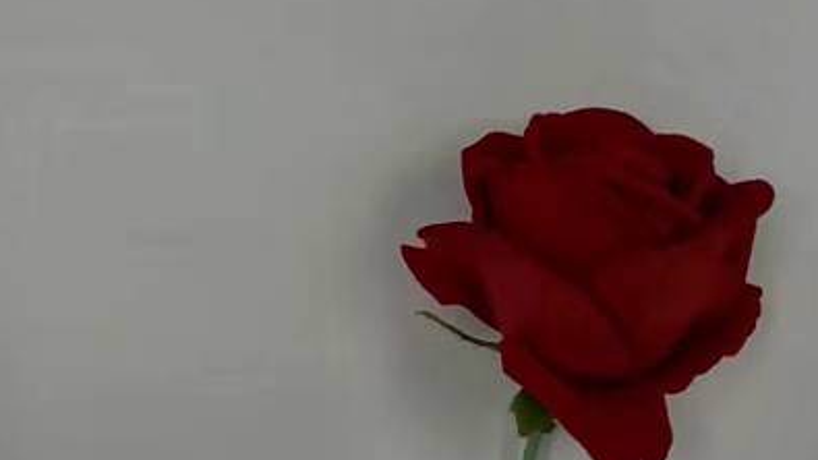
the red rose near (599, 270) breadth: 8.3 cm
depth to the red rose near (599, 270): 19.7 cm
